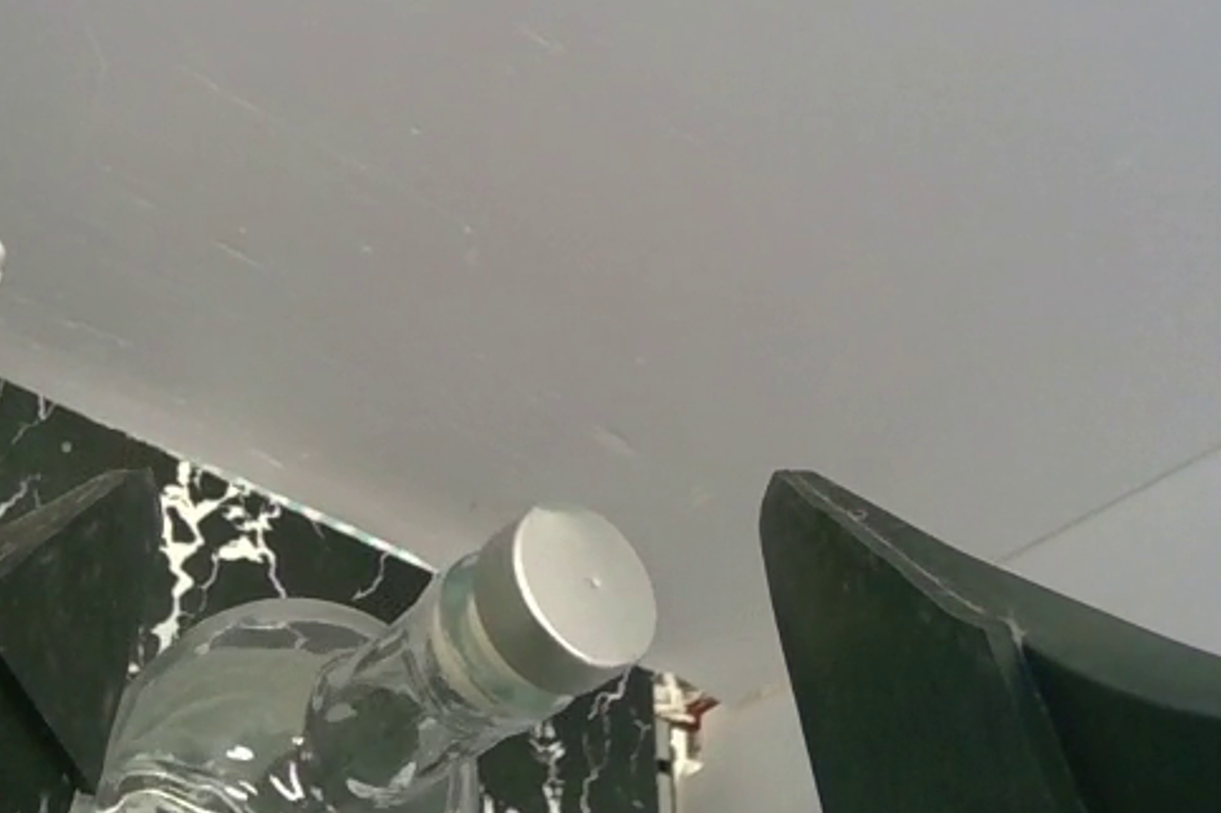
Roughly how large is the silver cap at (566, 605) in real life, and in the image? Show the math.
Physical size ≈ 3.1 cm
Edges: (523, 518), (604, 680)
Size in pixels = √((604 - 523)² + (680 - 518)²) = 181 px
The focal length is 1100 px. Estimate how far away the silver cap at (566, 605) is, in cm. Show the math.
Depth = focal length × physical size / size in pixels = 1100 × 3.1 / 181 = 18.8 cm
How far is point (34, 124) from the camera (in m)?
0.369
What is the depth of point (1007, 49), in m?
0.323
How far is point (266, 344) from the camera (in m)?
0.433
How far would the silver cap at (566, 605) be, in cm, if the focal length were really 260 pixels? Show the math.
Depth = focal length × physical size / size in pixels = 260 × 3.1 / 181 = 4.5 cm
